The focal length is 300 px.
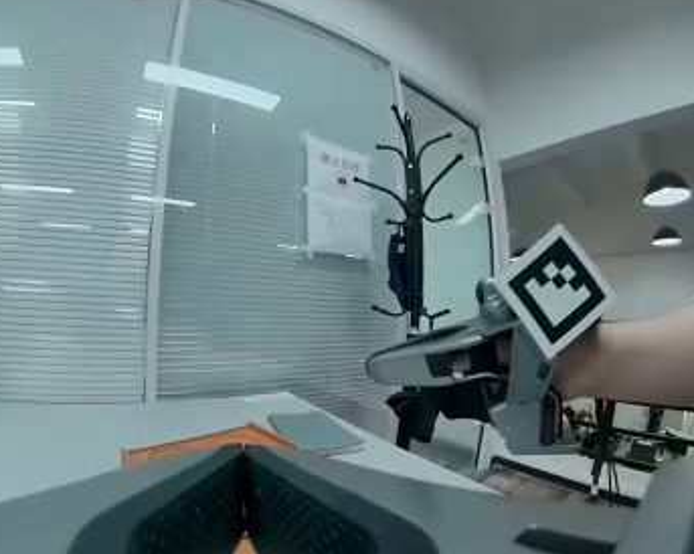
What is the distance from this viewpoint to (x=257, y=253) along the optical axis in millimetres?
1003

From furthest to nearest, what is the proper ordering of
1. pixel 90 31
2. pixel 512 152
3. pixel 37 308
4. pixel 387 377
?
pixel 512 152, pixel 90 31, pixel 37 308, pixel 387 377

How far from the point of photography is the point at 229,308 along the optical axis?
0.92 metres

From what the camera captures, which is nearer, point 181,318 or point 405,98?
point 181,318

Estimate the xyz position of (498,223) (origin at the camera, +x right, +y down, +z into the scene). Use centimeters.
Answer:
(106.7, -37.1, 217.8)

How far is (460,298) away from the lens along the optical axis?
189.6cm

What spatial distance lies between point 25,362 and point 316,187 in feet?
3.80

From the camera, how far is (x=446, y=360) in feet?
0.80

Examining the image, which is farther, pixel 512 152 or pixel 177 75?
pixel 512 152

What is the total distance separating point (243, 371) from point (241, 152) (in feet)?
2.50

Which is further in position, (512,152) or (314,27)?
(512,152)

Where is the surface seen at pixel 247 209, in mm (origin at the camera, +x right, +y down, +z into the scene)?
(-326, -236, 991)

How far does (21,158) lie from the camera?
522 millimetres

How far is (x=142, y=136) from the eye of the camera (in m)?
0.77

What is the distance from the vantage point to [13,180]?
0.51 metres

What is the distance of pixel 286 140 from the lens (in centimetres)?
111.5

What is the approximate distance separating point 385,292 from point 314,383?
1.666 feet

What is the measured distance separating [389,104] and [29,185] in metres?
1.61

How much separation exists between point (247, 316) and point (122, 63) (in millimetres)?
986

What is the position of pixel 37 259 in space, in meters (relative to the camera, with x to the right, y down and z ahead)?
(-0.820, -0.064, 0.551)

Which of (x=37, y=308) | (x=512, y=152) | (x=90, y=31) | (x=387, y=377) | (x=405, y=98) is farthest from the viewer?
(x=512, y=152)

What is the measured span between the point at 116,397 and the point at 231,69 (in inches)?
48.53

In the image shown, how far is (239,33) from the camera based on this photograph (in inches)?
40.63
